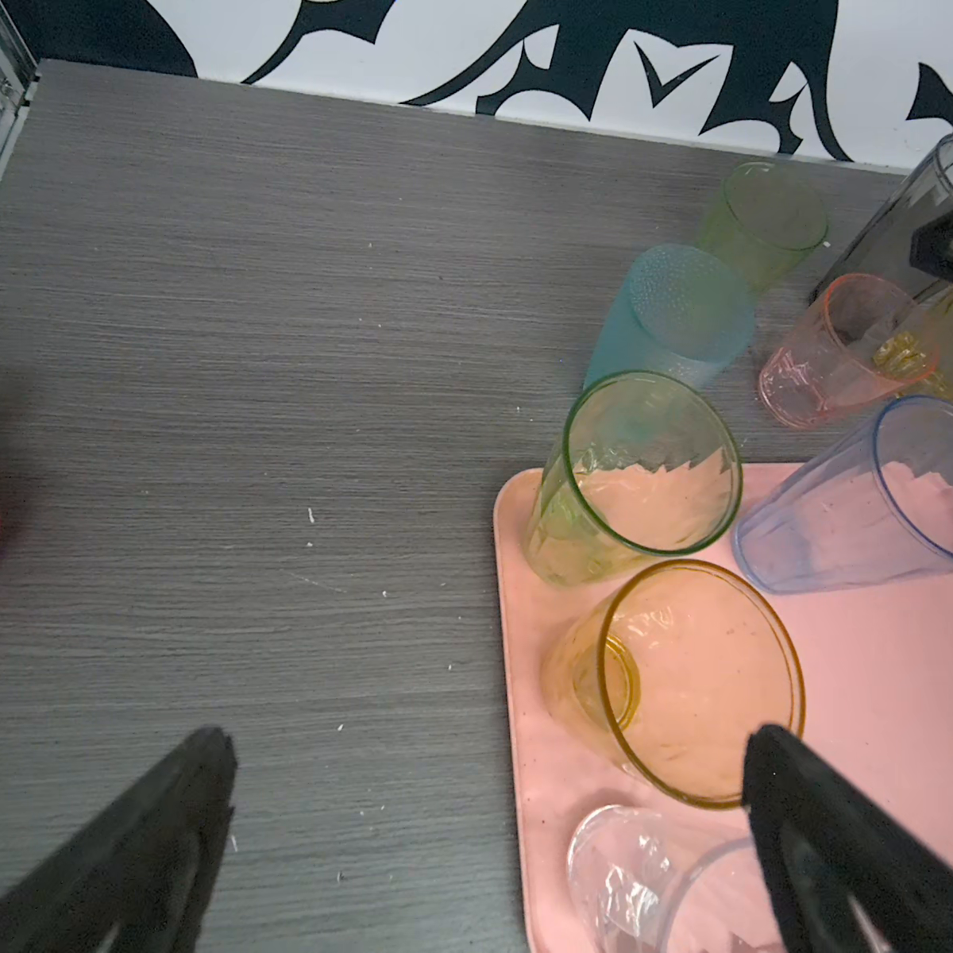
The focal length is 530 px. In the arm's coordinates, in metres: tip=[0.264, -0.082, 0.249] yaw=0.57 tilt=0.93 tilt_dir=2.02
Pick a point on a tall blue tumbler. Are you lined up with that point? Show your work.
Tall blue tumbler: pixel (680, 322)
Where the gripper would land if lowered straight down: (415, 743)
Gap right in the picture ~ 0.136 m
Gap up in the picture ~ 0.201 m
Picture right, in the arm's axes = (cos(yaw), sin(yaw)) = (cos(0.57), sin(0.57)) = (0.842, 0.540)
Picture up, in the arm's axes = (-sin(yaw), cos(yaw)) = (-0.540, 0.842)
Move = gap right * picture right + gap up * picture up = 0.136 * (0.842, 0.540) + 0.201 * (-0.540, 0.842) = (0.006, 0.243) m
Goal = tip + move = (0.264, -0.082) + (0.006, 0.243) = (0.270, 0.161) m
Distance to move = sqrt(0.006**2 + 0.243**2) = 0.243 m
Lined up (within 0.02 m)? 0.243 >= 0.02, so no
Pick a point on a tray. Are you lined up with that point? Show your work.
Tray: pixel (934, 719)
Where the gripper would land if lowered straight down: (415, 743)
Gap right in the picture ~ 0.344 m
Gap up in the picture ~ 0.009 m
Picture right, in the arm's axes = (cos(yaw), sin(yaw)) = (cos(0.57), sin(0.57)) = (0.842, 0.540)
Picture up, in the arm's axes = (-sin(yaw), cos(yaw)) = (-0.540, 0.842)
Move = gap right * picture right + gap up * picture up = 0.344 * (0.842, 0.540) + 0.009 * (-0.540, 0.842) = (0.285, 0.193) m
Goal = tip + move = (0.264, -0.082) + (0.285, 0.193) = (0.549, 0.111) m
Distance to move = sqrt(0.285**2 + 0.193**2) = 0.344 m
Lined up (within 0.02 m)? 0.344 >= 0.02, so no
